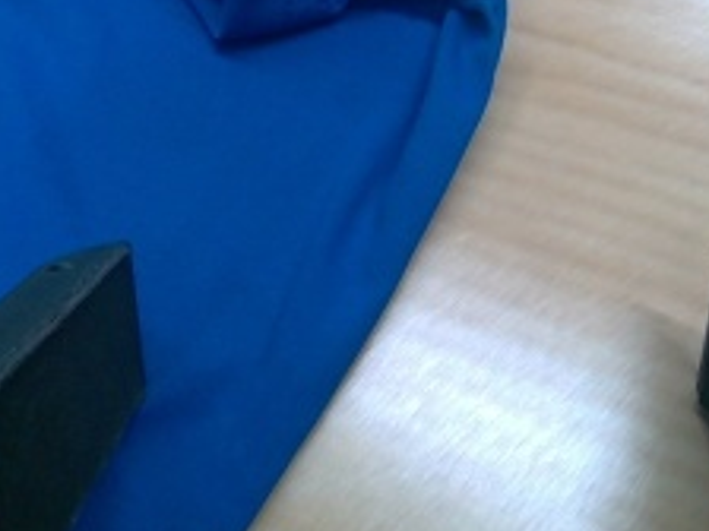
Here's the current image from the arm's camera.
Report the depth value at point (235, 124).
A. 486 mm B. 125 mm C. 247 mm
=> B
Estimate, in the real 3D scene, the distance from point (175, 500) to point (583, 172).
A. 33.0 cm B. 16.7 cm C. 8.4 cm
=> C
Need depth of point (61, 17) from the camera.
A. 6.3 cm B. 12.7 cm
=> B
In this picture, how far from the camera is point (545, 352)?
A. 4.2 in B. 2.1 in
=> A
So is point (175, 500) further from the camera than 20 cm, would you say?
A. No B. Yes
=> A
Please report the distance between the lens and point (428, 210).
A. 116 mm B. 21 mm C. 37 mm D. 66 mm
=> A
